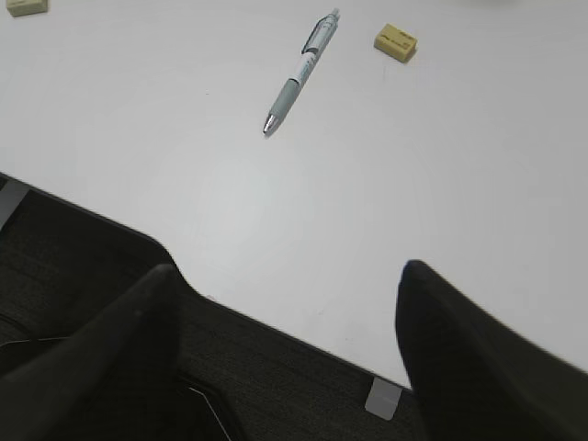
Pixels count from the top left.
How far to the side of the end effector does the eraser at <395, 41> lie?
3.8 inches to the right.
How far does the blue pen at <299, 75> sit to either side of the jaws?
0.5 inches to the right.
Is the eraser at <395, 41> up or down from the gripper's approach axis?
Up.
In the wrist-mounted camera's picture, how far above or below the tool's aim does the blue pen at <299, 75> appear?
0.5 inches up.
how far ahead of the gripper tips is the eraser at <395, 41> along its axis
Approx. 12.5 inches.
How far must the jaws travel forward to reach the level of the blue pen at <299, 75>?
Approx. 11.6 inches.
